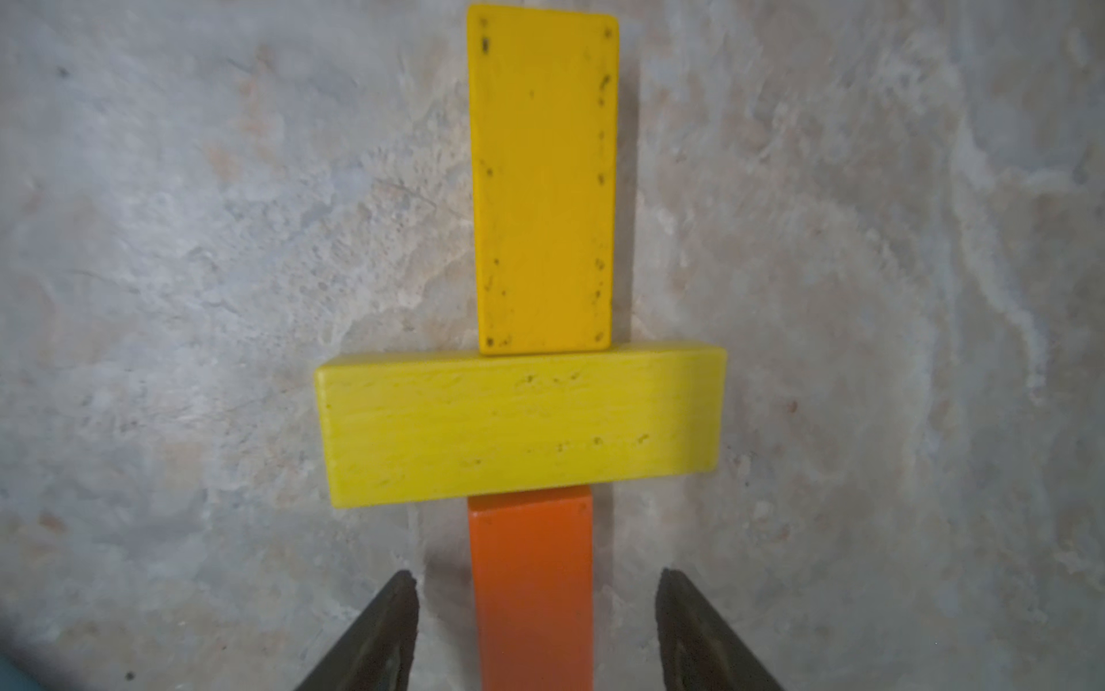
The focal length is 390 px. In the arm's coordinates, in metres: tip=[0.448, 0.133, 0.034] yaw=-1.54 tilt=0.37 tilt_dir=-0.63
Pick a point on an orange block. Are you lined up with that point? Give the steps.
Orange block: pixel (532, 574)
Going straight down, the gripper lands at: (538, 587)
Error right in the image ≈ -0.002 m
Error up in the image ≈ 0.005 m
Image right, in the arm's axes = (cos(yaw), sin(yaw)) = (cos(-1.54), sin(-1.54)) = (0.031, -1.000)
Image up, in the arm's axes = (-sin(yaw), cos(yaw)) = (1.000, 0.031)
Move = error right × image right + error up × image up = -0.002 × (0.031, -1.000) + 0.005 × (1.000, 0.031) = (0.005, 0.002) m
New position = tip + move = (0.448, 0.133) + (0.005, 0.002) = (0.453, 0.135) m
Length of the move = √(0.005² + 0.002²) = 0.005 m
Lined up (within 0.02 m)? 0.005 < 0.02, so yes
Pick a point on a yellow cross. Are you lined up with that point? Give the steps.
Yellow cross: pixel (519, 418)
Going straight down, the gripper lands at: (538, 587)
Error right in the image ≈ -0.006 m
Error up in the image ≈ 0.041 m
Image right, in the arm's axes = (cos(yaw), sin(yaw)) = (cos(-1.54), sin(-1.54)) = (0.031, -1.000)
Image up, in the arm's axes = (-sin(yaw), cos(yaw)) = (1.000, 0.031)
Move = error right × image right + error up × image up = -0.006 × (0.031, -1.000) + 0.041 × (1.000, 0.031) = (0.041, 0.007) m
New position = tip + move = (0.448, 0.133) + (0.041, 0.007) = (0.489, 0.140) m
Length of the move = √(0.041² + 0.007²) = 0.042 m
Lined up (within 0.02 m)? 0.042 ≥ 0.02, so no
